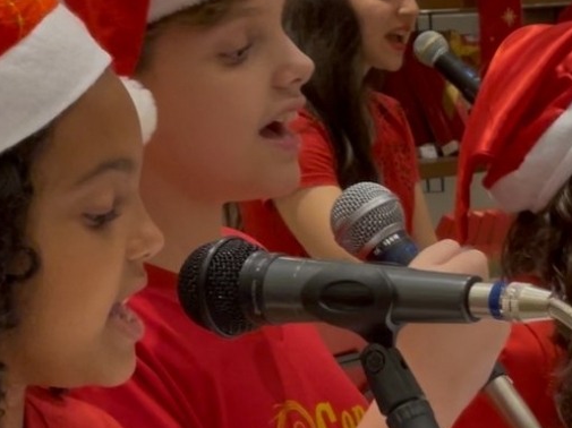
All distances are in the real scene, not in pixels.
| distance from point (x=521, y=131) to point (x=32, y=168) | 2 feet |
| the microphone at pixel (x=336, y=293) distance from lens | 5 feet |
| camera depth of point (x=163, y=9) | 6 feet |
